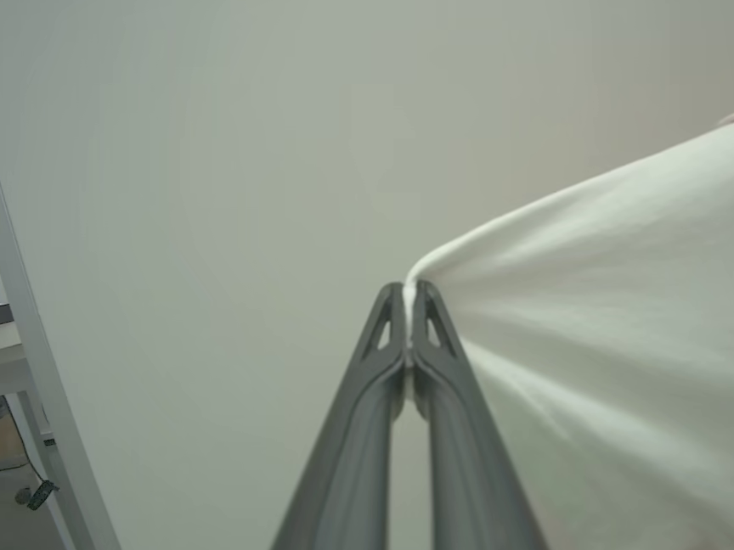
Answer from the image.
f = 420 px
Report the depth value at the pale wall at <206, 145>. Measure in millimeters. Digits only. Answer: 346
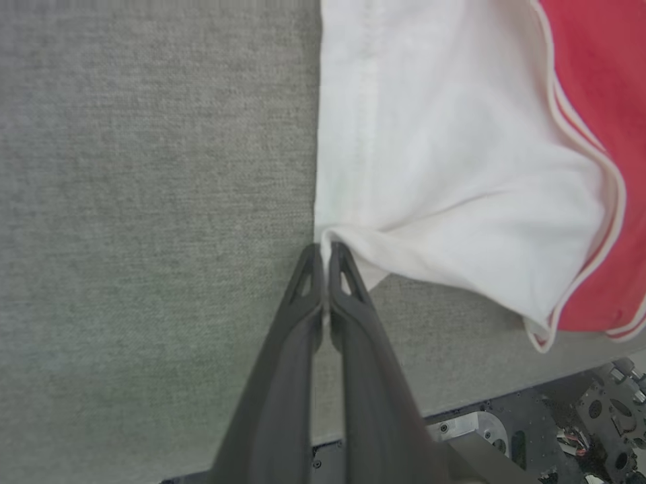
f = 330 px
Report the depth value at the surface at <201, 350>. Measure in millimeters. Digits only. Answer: 107
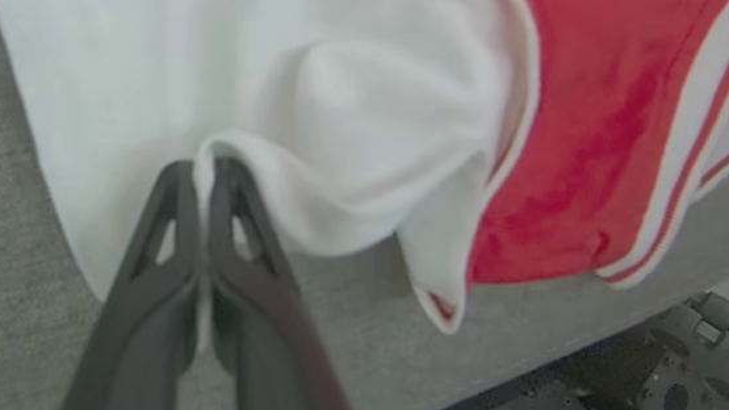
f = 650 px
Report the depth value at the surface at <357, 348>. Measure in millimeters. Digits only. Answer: 159
